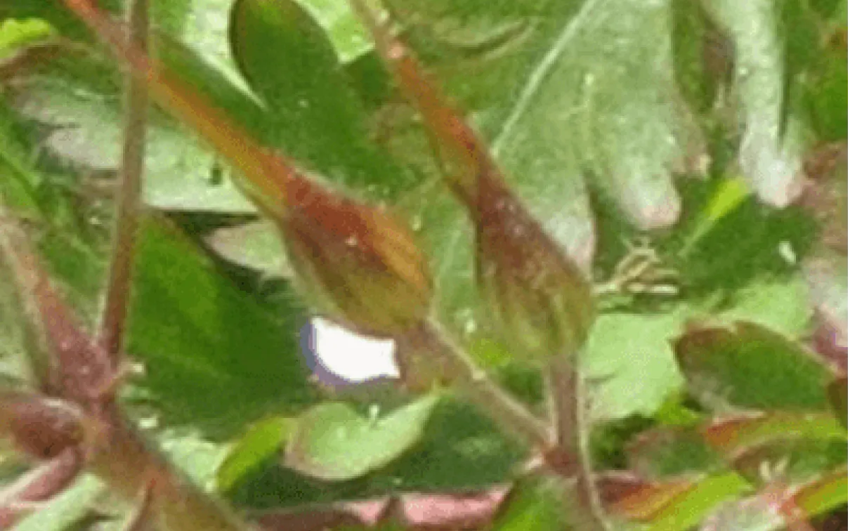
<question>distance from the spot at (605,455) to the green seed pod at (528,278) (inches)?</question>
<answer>Approx. 1.1 inches.</answer>
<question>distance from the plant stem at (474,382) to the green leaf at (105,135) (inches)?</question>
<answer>Approx. 1.2 inches.</answer>
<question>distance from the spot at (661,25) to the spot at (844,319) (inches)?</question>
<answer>Approx. 1.2 inches.</answer>
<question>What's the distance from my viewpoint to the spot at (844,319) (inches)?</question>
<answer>Approx. 4.4 inches.</answer>
